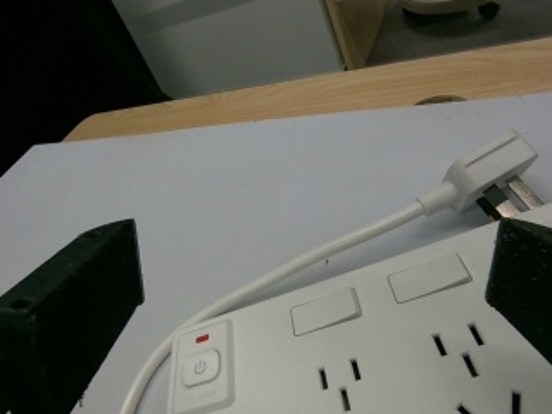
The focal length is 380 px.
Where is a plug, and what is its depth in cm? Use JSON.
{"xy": [494, 166], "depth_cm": 16.3}
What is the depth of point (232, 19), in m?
1.351
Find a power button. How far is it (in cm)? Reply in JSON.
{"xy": [202, 366], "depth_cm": 16.1}
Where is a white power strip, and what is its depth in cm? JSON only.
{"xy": [387, 340], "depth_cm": 13.9}
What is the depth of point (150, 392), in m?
0.194
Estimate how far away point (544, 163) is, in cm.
19.2
